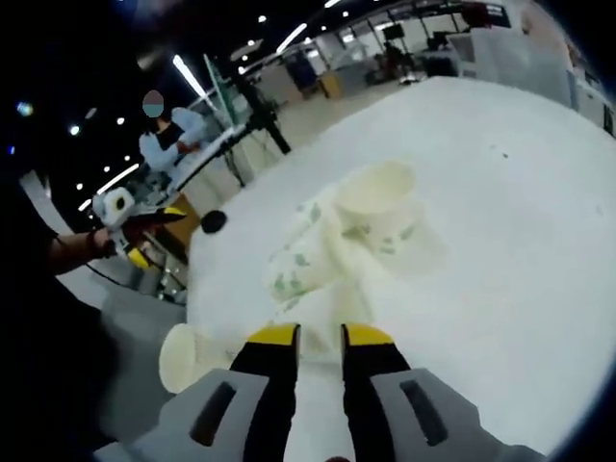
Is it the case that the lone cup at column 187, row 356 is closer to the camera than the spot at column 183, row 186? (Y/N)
Y

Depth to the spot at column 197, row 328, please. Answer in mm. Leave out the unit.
267

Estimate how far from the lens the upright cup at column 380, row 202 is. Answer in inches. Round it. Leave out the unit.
6

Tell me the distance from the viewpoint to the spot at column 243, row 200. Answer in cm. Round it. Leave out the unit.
50

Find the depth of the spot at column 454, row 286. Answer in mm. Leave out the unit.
153

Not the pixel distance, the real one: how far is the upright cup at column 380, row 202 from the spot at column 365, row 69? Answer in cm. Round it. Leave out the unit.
538

